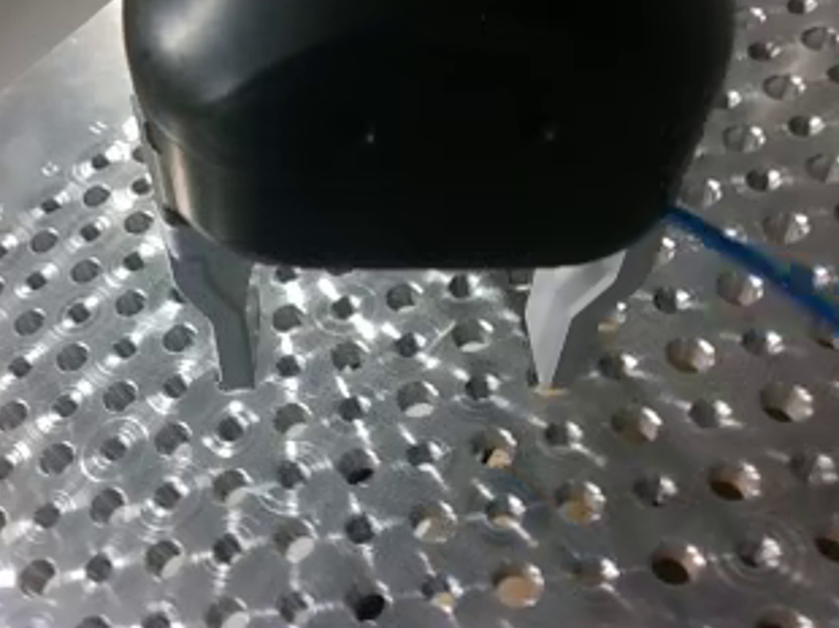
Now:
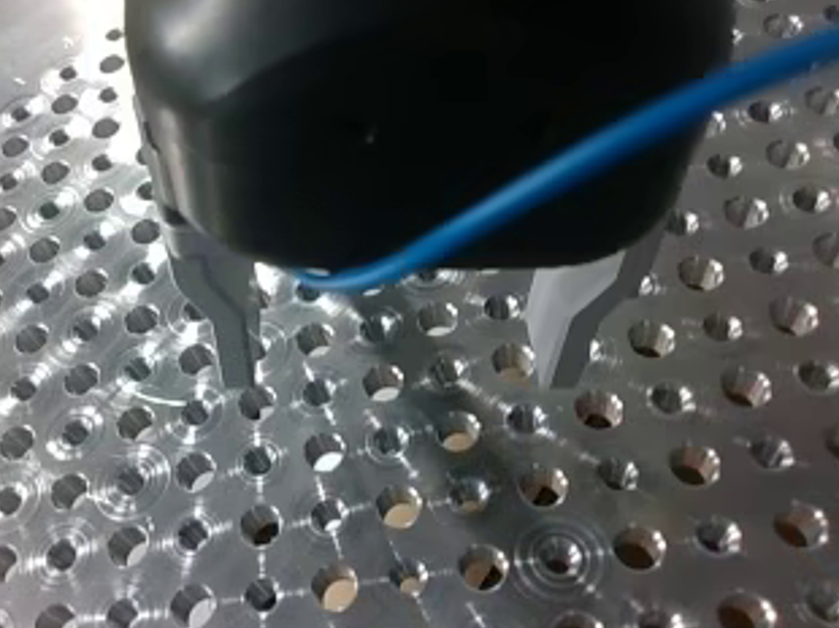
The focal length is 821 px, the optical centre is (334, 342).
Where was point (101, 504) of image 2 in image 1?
[137, 518]
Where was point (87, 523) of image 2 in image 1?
[124, 537]
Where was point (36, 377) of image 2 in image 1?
[77, 394]
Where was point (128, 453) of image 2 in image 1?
[164, 468]
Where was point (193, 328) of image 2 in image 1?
hidden
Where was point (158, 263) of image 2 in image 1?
hidden
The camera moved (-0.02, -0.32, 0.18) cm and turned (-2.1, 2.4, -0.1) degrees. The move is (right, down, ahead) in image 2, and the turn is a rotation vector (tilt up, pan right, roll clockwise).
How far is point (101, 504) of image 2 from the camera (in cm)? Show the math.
Match in image 1: (137, 518)
Lens distortion: small
Corrected for the turn = (137, 518) rotated by (2.1, -2.4, 0.1) degrees = (102, 488)
Parallax in y = 488 - 504 = -16 px
Pixels from centre = 488 - 342 = 146 px
Depth = (focal length · move down - pixels from centre · move ahead) / parallax = (821 · (-0.32) - 146 · 0.18) / (-16) = (-262.72 - 26.28) / (-16) = -289 / (-16) = 18.1 cm
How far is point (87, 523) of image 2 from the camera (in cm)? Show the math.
Match in image 1: (124, 537)
Lens distortion: small
Corrected for the turn = (124, 537) rotated by (2.1, -2.4, 0.1) degrees = (88, 507)
Parallax in y = 507 - 523 = -16 px
Pixels from centre = 507 - 342 = 165 px
Depth = (focal length · move down - pixels from centre · move ahead) / parallax = (821 · (-0.32) - 165 · 0.18) / (-16) = (-262.72 - 29.7) / (-16) = -292.42 / (-16) = 18.3 cm
